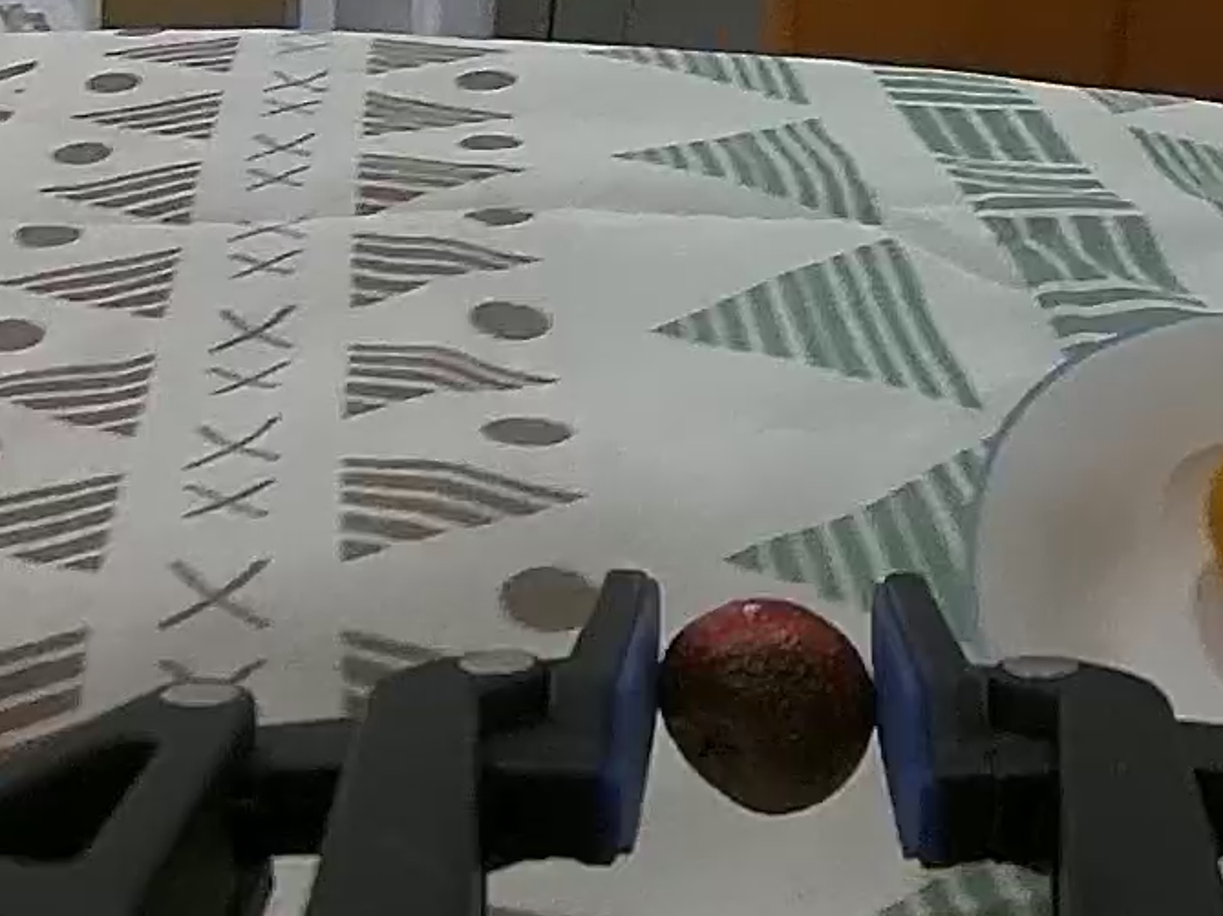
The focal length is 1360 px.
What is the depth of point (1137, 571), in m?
0.266
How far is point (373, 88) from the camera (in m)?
0.428
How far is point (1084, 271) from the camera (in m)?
0.380
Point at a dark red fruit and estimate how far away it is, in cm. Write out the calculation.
Pixel: (766, 728)
Edges: (684, 627), (851, 777)
Size in pixels = √((851 − 684)² + (777 − 627)²) = 224 px
Real size ≈ 2.2 cm
Distance from the camera = focal length × real size / size in pixels = 1360 × 2.2 / 224 = 13.4 cm
